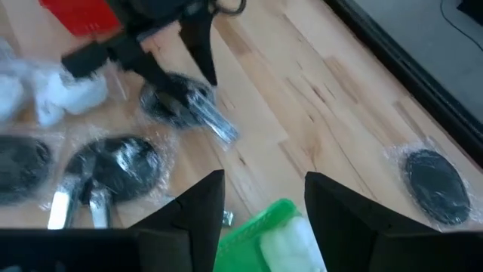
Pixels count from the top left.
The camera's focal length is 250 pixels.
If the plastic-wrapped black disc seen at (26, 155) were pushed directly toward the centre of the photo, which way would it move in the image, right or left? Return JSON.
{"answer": "right"}

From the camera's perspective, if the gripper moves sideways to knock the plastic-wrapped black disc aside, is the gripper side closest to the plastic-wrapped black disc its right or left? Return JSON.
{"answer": "left"}

